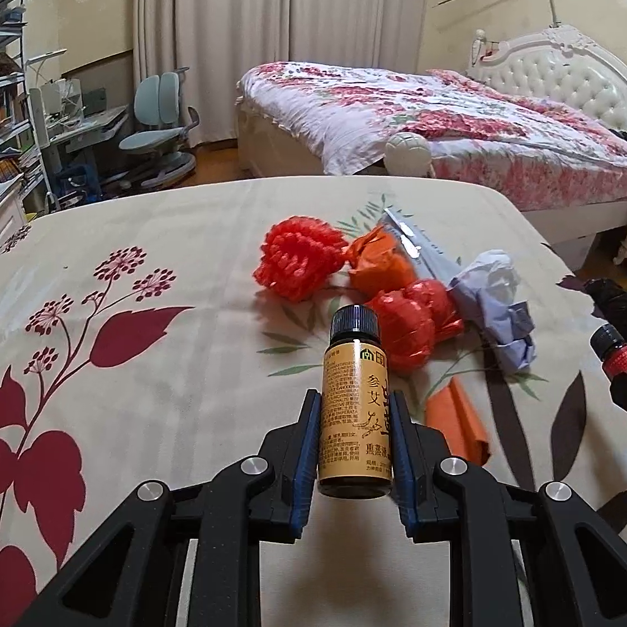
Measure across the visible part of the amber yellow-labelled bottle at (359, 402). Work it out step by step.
Physical size ≈ 2.1 cm
Endpoints: (321, 402), (388, 402)
Apparent size = 388 - 321 = 67 px
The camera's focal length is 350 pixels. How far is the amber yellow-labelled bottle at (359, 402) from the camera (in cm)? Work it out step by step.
Depth = focal length × physical size / apparent size = 350 × 2.1 / 67 = 11.0 cm
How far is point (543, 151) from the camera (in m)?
0.816
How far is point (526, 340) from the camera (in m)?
0.204
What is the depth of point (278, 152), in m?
1.280
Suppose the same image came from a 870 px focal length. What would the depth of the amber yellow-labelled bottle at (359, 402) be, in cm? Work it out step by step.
Depth = focal length × physical size / apparent size = 870 × 2.1 / 67 = 27.3 cm
